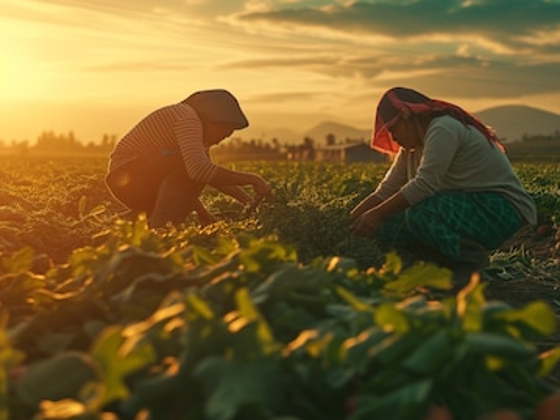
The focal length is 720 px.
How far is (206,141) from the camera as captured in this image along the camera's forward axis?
602 cm

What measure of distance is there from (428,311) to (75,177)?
1372 centimetres

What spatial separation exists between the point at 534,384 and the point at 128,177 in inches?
189

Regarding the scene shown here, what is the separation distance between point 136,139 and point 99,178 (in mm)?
6140

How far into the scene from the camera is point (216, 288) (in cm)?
227

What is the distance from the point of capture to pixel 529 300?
5352 mm

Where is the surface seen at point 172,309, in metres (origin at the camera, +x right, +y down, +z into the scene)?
(-0.28, 0.26, 1.83)

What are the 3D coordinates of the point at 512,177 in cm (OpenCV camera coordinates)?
(164, -23, 523)

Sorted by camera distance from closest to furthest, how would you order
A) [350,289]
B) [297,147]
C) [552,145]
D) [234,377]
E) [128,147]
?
1. [234,377]
2. [350,289]
3. [128,147]
4. [297,147]
5. [552,145]

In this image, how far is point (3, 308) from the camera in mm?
2670

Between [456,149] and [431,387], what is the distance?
329 centimetres

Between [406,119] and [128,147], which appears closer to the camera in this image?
[406,119]

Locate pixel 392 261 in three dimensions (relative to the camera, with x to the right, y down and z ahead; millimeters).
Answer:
(405, 187, 2635)

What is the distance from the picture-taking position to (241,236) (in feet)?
9.57

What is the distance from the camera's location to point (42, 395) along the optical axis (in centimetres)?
171

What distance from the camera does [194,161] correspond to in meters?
5.53

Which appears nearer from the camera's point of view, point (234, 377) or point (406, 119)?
point (234, 377)

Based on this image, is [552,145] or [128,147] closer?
[128,147]

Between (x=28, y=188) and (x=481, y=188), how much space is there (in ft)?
26.2

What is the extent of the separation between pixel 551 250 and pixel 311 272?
6.15 m

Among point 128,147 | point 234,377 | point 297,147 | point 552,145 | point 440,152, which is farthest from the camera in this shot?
point 552,145

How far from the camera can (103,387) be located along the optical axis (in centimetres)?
156

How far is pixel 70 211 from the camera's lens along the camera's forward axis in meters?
8.29
